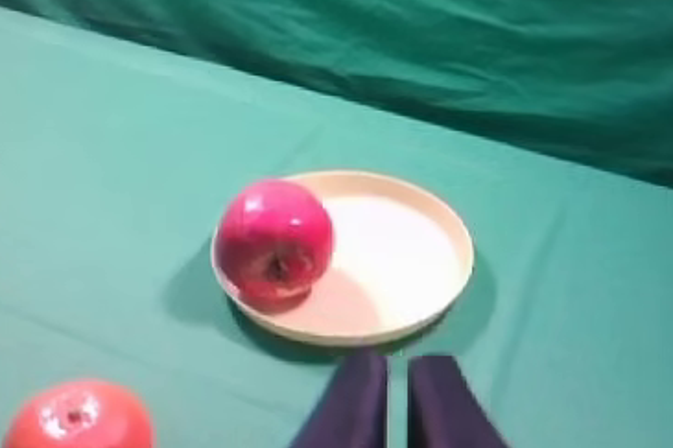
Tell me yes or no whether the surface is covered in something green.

Yes, the surface is covered in green.

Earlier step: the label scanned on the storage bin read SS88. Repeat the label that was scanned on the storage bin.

The storage bin's label was SS88.

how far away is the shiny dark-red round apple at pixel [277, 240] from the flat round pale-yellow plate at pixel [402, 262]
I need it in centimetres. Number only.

9.9

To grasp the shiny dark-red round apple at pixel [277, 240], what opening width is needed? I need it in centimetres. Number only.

6.0

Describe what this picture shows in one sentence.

A shiny pinkish-red apple sits on a pale round plate on a green cloth, with another red, round fruit-like object at the lower left and dark gripper fingers at the bottom edge.

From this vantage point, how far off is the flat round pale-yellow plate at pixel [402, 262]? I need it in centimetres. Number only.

64.2

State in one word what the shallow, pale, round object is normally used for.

Serving

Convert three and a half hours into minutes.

210 minutes

